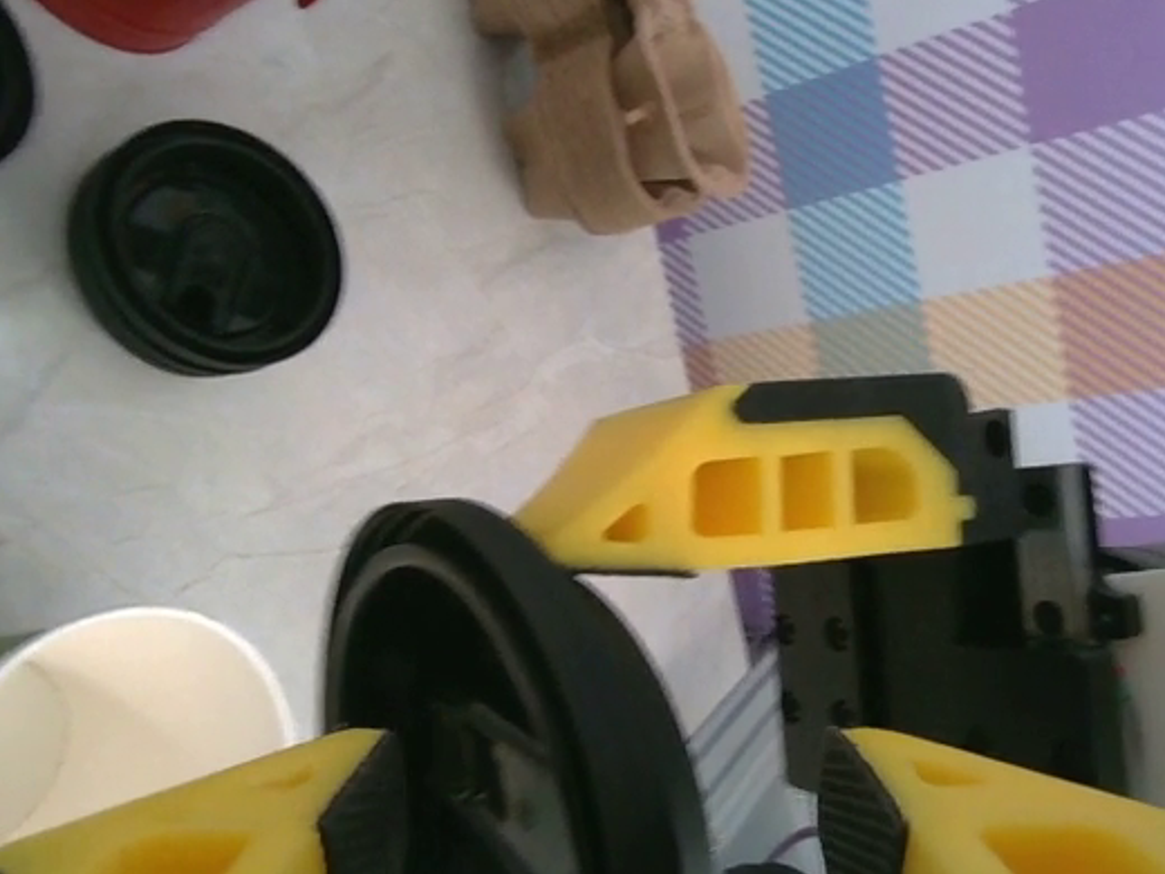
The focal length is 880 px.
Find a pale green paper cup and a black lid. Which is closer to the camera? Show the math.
Pale green paper cup: at (32, 731), depth ≈ 28.5 cm
Black lid: at (202, 238), depth ≈ 32.1 cm
Depths: 28.5 < 32.1
Closer to the camera: pale green paper cup
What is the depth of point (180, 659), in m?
0.233
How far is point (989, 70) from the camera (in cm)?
58.6
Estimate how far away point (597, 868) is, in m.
0.091
